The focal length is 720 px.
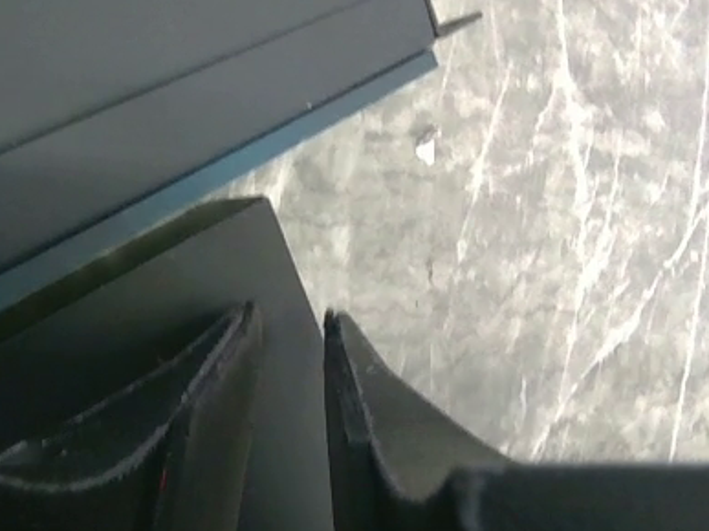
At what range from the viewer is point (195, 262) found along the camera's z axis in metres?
0.148

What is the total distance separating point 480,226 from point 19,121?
0.173 m

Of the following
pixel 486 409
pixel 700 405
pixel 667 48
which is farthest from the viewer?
pixel 700 405

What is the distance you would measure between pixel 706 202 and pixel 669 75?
7.1 cm

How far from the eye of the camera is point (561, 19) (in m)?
0.282

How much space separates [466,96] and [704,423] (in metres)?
0.237

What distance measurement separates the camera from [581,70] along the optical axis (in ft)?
0.957

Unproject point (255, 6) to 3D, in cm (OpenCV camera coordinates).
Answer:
(-1.9, -4.9, 13.2)

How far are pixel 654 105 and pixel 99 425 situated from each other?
0.317 meters

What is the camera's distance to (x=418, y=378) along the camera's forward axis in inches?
8.98

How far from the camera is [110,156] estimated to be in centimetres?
11.3

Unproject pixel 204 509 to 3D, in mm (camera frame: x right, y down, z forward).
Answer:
(-23, 37, 107)

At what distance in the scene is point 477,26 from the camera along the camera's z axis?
24.6cm

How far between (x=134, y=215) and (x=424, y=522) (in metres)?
0.085

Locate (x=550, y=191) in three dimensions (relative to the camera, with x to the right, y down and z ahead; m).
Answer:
(0.074, -0.028, 0.277)

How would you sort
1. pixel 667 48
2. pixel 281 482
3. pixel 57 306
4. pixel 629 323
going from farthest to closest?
pixel 667 48 > pixel 629 323 > pixel 281 482 > pixel 57 306

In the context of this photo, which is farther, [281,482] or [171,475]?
[281,482]

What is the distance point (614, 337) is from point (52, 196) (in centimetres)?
26.2

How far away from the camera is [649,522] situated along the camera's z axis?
1.32 inches

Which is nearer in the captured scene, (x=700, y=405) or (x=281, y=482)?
(x=281, y=482)

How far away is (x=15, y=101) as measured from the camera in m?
0.103

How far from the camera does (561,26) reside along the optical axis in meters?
0.282

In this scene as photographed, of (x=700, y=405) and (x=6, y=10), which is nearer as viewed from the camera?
(x=6, y=10)
